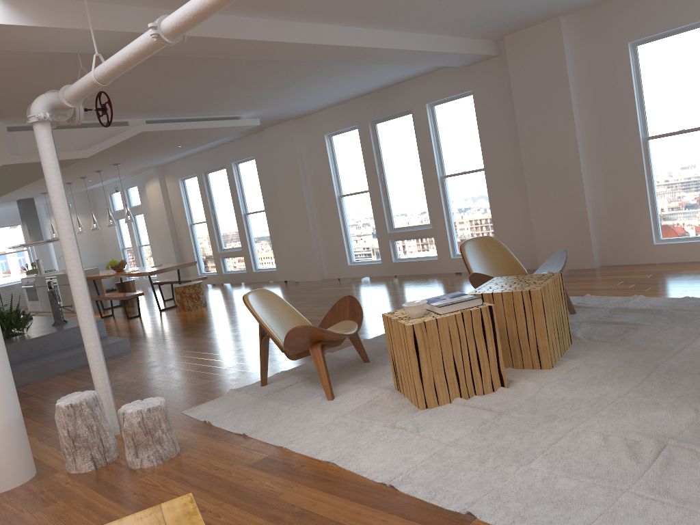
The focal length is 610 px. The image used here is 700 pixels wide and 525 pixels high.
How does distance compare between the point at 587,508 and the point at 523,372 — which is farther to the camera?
the point at 523,372

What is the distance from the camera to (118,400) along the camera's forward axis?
4.97 meters

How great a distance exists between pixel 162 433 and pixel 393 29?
4292 mm

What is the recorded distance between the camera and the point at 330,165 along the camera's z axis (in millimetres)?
9716

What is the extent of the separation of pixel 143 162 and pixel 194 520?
954 cm

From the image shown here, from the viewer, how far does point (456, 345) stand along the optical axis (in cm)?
351

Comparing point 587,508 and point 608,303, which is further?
point 608,303

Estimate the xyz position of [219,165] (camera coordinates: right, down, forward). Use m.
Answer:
(-2.57, -1.90, 11.88)

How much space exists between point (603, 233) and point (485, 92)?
2243 millimetres

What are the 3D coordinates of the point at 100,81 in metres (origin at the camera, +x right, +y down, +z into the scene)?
(-1.47, -1.06, 3.56)

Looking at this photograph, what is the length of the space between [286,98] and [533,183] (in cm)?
334

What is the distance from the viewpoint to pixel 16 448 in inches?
138

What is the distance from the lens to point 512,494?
95.7 inches

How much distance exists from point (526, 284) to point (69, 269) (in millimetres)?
2983

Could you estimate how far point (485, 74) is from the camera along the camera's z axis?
24.5 feet

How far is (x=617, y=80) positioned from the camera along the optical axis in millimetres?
6415

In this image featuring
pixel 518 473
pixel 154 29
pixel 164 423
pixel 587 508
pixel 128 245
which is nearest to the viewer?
pixel 587 508

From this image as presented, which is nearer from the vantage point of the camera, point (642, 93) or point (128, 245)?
point (642, 93)

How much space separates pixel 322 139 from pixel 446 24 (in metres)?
3.94

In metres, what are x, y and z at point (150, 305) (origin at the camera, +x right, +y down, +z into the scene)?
(-3.65, 0.79, 11.09)

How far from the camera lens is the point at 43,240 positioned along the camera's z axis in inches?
515

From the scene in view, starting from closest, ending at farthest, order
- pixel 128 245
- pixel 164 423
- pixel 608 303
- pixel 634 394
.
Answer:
pixel 634 394
pixel 164 423
pixel 608 303
pixel 128 245

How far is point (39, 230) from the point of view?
13.3m
